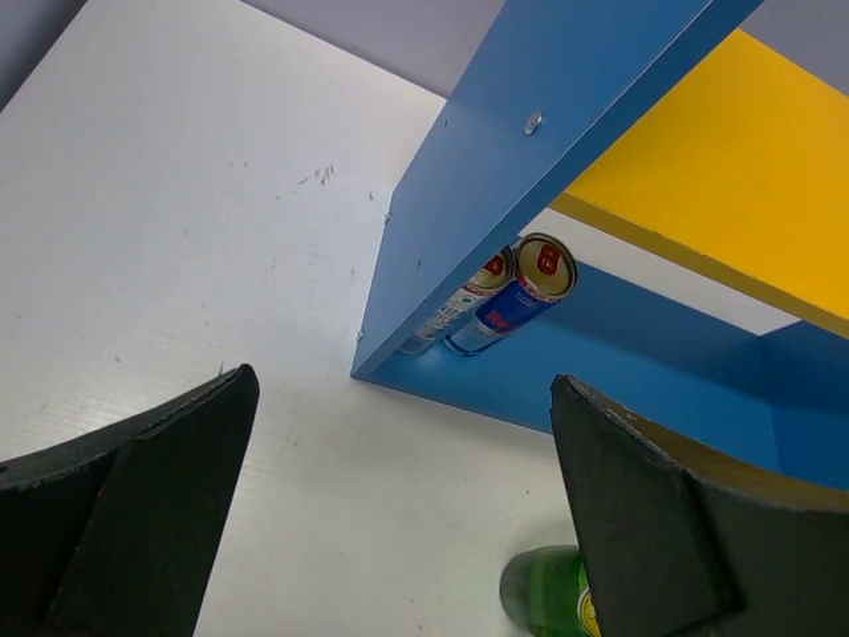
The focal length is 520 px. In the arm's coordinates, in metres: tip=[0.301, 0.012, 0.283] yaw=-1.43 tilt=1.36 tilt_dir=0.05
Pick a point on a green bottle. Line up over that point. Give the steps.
Green bottle: pixel (547, 597)
Going straight down, the gripper lands at: (267, 498)
Offset right in the picture ≈ 0.192 m
Offset up in the picture ≈ -0.063 m
Picture right, in the arm's axes = (cos(yaw), sin(yaw)) = (cos(-1.43), sin(-1.43)) = (0.140, -0.990)
Picture up, in the arm's axes = (-sin(yaw), cos(yaw)) = (0.990, 0.140)
Move = offset right * picture right + offset up * picture up = 0.192 * (0.140, -0.990) + (-0.063) * (0.990, 0.140) = (-0.035, -0.199) m
Goal = tip + move = (0.301, 0.012) + (-0.035, -0.199) = (0.266, -0.187) m
Length of the move = sqrt((-0.035)^2 + (-0.199)^2) = 0.202 m
Lined up before the move (within 0.02 m)? 0.202 >= 0.02, so no
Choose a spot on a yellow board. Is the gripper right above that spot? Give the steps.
Yellow board: pixel (726, 182)
Going straight down, the gripper lands at: (267, 498)
Offset right in the picture ≈ 0.164 m
Offset up in the picture ≈ 0.126 m
Picture right, in the arm's axes = (cos(yaw), sin(yaw)) = (cos(-1.43), sin(-1.43)) = (0.140, -0.990)
Picture up, in the arm's axes = (-sin(yaw), cos(yaw)) = (0.990, 0.140)
Move = offset right * picture right + offset up * picture up = 0.164 * (0.140, -0.990) + 0.126 * (0.990, 0.140) = (0.148, -0.145) m
Goal = tip + move = (0.301, 0.012) + (0.148, -0.145) = (0.449, -0.133) m
Length of the move = sqrt(0.148^2 + (-0.145)^2) = 0.207 m
Lined up (within 0.02 m)? 0.207 >= 0.02, so no
